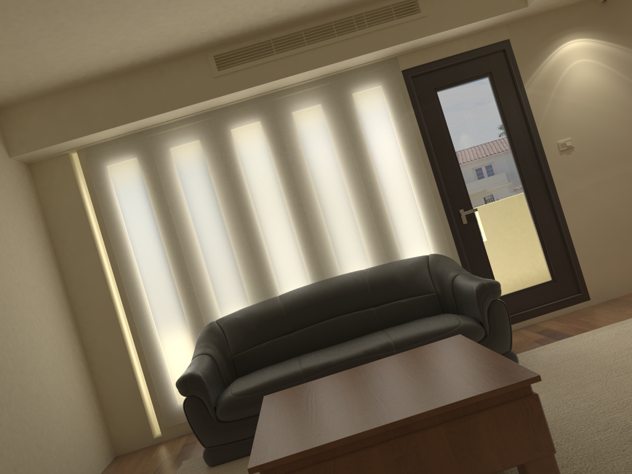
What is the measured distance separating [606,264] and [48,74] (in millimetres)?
4827

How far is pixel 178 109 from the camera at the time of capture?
444 cm

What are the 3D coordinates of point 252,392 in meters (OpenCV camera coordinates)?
(-0.42, 1.04, 3.66)

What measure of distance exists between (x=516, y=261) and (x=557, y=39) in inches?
79.0

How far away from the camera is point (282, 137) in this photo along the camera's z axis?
4.74 meters

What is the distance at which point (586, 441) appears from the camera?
2.50m

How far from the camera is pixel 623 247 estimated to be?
4.84 metres

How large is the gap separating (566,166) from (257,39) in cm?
289

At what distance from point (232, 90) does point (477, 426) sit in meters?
3.29

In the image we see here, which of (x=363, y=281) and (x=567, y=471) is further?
(x=363, y=281)

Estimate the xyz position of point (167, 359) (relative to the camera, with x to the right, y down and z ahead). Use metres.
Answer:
(-1.26, 1.04, 4.66)

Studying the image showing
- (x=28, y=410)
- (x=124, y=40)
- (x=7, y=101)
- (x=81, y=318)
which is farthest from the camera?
(x=81, y=318)

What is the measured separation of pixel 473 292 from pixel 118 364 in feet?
9.81

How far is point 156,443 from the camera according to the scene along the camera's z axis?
4658 mm

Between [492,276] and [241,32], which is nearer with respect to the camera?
[241,32]

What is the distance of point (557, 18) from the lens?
4.87 meters

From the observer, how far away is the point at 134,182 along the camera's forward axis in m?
4.69

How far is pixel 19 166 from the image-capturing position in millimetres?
4495

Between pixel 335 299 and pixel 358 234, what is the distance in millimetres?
702

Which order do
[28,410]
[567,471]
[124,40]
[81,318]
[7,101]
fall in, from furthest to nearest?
1. [81,318]
2. [7,101]
3. [124,40]
4. [28,410]
5. [567,471]

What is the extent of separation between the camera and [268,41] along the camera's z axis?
4.49 m

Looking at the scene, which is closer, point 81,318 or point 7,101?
point 7,101

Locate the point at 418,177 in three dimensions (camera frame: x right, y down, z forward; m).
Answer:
(0.90, -0.52, 4.78)
